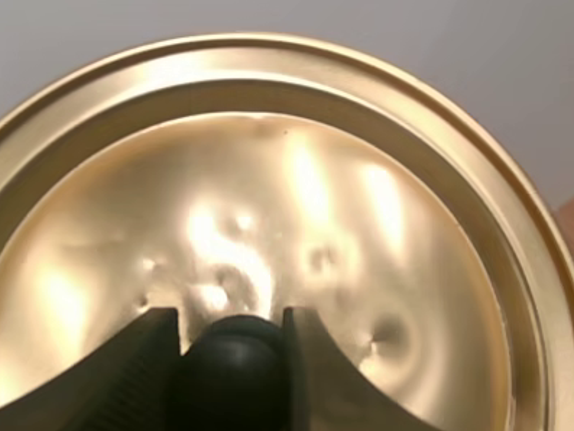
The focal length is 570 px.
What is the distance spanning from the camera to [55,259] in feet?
0.472

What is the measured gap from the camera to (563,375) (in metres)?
0.132

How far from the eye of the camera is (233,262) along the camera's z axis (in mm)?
143

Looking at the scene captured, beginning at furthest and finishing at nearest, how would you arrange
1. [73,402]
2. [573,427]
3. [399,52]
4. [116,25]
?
[399,52]
[116,25]
[573,427]
[73,402]

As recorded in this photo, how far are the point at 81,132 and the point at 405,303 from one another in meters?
0.093

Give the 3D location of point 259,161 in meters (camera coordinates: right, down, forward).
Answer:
(-0.007, -0.014, 0.148)

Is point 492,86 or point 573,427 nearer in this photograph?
point 573,427

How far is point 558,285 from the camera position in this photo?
0.135m

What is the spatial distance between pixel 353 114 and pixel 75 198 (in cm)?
7.5

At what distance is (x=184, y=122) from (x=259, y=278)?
46 mm

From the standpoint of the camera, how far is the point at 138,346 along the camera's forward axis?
0.101 meters

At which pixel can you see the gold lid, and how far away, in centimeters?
[240,266], 14.3 centimeters

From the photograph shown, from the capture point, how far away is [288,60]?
144 millimetres

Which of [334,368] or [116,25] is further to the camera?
[116,25]

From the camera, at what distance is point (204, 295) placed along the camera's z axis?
142mm

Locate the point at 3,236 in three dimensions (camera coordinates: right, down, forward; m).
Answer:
(-0.072, 0.005, 0.143)

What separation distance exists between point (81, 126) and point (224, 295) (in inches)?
2.20

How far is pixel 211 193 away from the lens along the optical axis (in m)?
0.146

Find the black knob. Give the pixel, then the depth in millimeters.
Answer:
(232, 386), 113 millimeters
